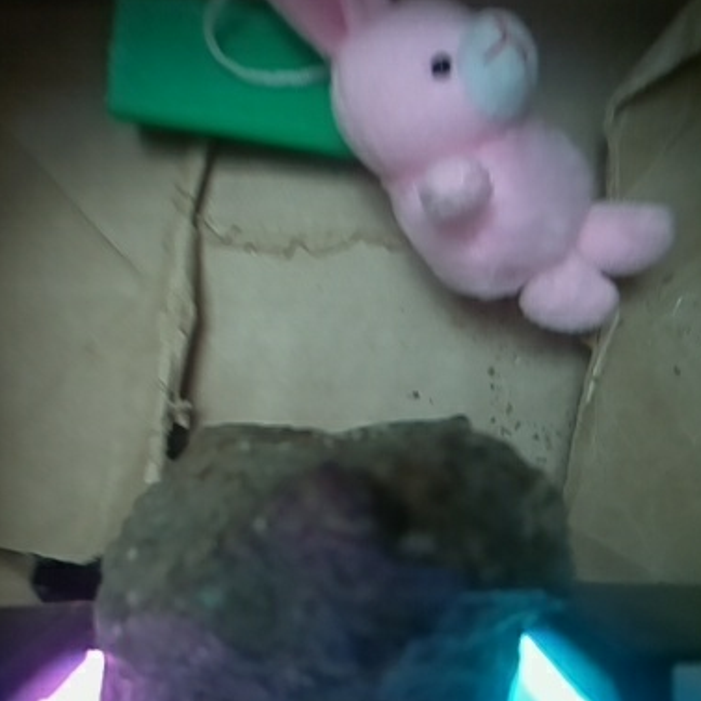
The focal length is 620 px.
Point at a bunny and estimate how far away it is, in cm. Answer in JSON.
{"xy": [488, 186], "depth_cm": 11.6}
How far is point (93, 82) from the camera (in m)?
0.174
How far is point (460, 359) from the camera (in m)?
0.166
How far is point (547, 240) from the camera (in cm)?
12.7
